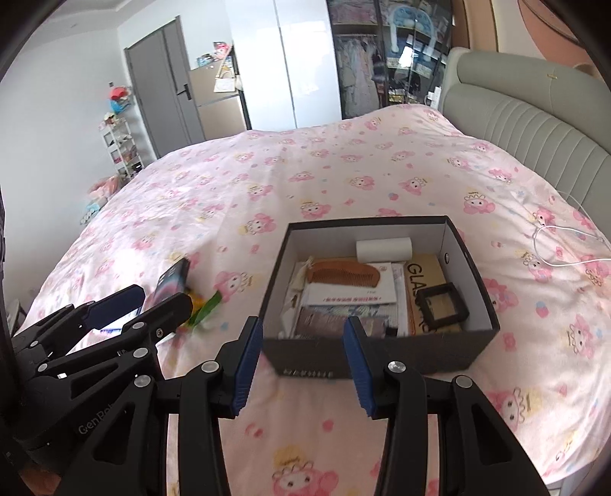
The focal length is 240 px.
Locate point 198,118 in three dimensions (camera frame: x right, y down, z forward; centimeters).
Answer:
(-120.1, -163.9, 215.5)

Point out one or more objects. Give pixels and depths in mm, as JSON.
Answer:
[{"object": "box", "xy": [468, 260], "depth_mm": 289}]

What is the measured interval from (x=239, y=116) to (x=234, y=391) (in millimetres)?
2250

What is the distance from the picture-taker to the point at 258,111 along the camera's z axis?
1706 mm

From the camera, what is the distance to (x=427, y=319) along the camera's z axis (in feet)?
1.00

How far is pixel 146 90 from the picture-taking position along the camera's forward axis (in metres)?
1.82

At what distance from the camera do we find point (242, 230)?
0.58 metres

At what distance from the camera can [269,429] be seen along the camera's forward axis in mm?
255

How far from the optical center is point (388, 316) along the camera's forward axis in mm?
323

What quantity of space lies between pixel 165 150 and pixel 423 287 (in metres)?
3.25

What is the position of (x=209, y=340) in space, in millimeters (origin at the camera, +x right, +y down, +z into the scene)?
(-160, 137, 369)

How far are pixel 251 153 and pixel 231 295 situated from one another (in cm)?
73.4

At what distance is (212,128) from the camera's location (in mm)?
1880

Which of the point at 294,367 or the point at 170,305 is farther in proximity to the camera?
the point at 294,367

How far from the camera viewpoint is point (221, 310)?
0.41 metres

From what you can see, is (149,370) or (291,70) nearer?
(149,370)

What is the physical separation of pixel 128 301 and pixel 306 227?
1.086 ft
